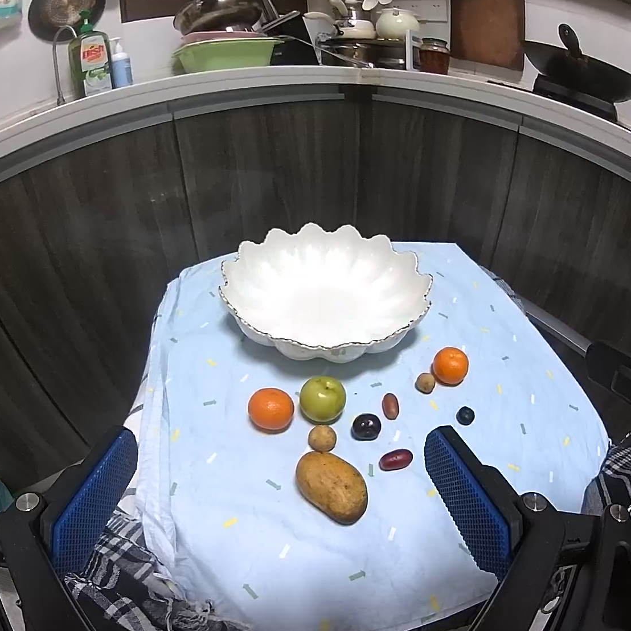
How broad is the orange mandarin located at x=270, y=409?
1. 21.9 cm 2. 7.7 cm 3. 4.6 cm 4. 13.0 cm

3

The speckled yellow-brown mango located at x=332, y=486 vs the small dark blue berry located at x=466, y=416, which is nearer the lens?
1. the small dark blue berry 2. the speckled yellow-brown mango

2

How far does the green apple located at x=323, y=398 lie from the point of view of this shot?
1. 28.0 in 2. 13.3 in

2

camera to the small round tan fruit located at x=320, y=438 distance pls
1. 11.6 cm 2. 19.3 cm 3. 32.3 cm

3

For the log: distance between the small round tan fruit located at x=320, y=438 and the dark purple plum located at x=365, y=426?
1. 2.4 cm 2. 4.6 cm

2

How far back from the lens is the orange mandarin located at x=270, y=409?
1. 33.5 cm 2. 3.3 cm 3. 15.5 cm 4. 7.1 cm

1

